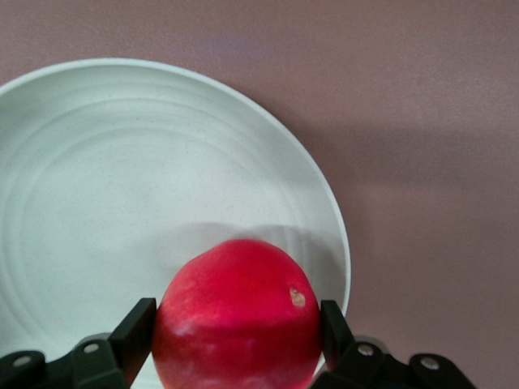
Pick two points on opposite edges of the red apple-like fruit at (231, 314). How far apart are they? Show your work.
Real span ≈ 6.8 cm
Endpoints: (156, 314), (319, 314)
Span in pixels = 319 − 156 = 163 px
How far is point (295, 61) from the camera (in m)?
0.159
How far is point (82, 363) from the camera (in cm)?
10.1
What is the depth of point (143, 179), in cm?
17.4
